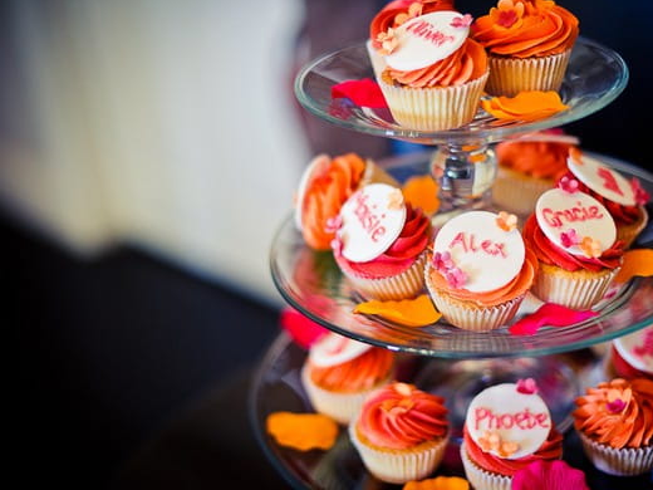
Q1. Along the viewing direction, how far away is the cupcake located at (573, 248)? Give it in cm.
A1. 78.6 centimeters

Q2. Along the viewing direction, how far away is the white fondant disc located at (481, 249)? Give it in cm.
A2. 77.9 centimeters

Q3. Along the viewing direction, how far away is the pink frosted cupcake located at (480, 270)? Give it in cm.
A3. 77.5 centimeters

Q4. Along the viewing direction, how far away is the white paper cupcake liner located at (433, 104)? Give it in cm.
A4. 77.8 centimeters

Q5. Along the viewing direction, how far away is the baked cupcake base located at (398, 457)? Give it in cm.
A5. 83.9 centimeters

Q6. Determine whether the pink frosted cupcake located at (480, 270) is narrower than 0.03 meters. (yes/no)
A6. no

